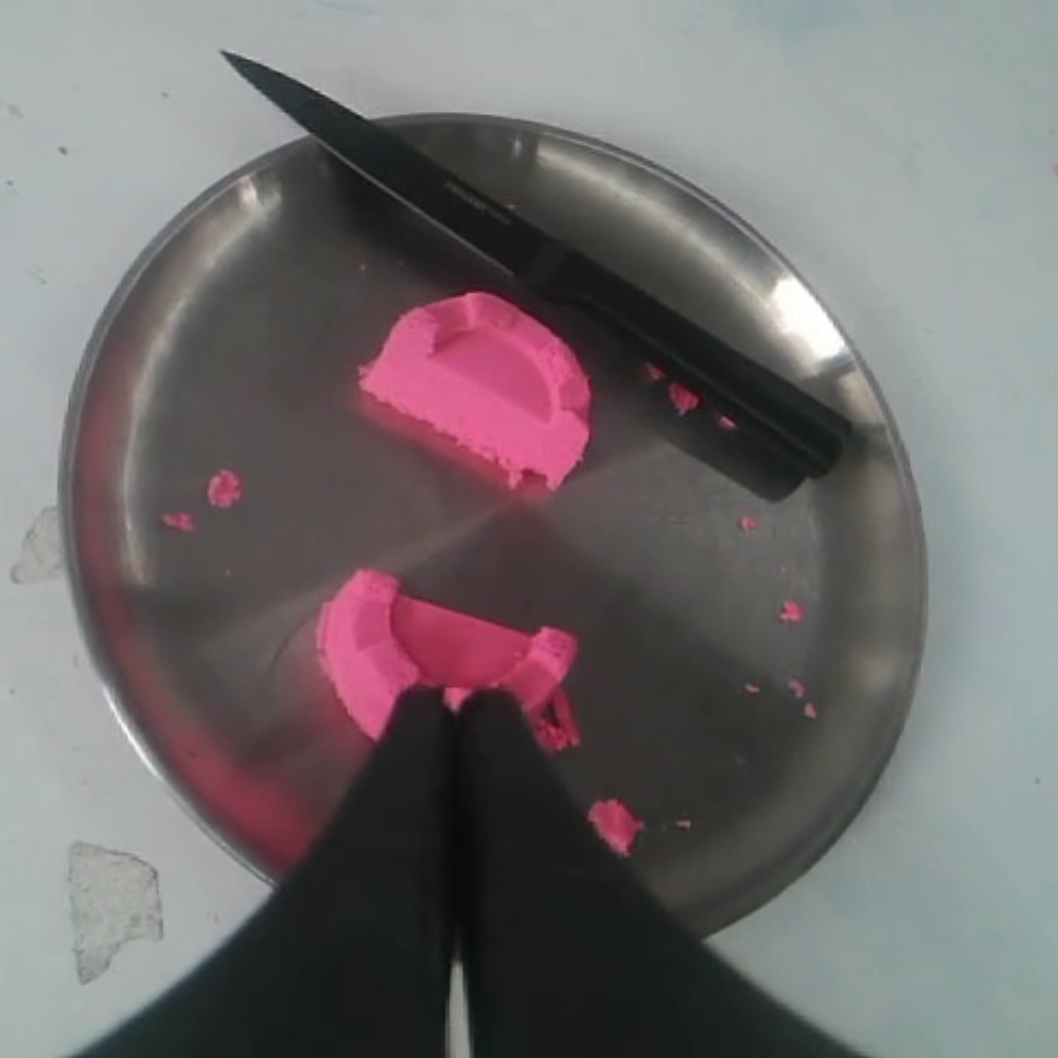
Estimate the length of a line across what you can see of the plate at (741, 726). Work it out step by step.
Real size ≈ 27.0 cm
Opposite edges: (62, 454), (923, 566)
Apparent size = √((923 - 62)² + (566 - 454)²) = 868 px
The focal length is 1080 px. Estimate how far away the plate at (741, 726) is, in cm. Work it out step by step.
Distance from the camera = focal length · real size / apparent size = 1080 · 27.0 / 868 = 33.6 cm
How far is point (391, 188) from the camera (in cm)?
35.1
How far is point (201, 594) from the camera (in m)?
0.30
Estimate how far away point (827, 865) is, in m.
0.32
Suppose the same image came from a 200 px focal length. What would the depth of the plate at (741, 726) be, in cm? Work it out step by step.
Distance from the camera = focal length · real size / apparent size = 200 · 27.0 / 868 = 6.2 cm
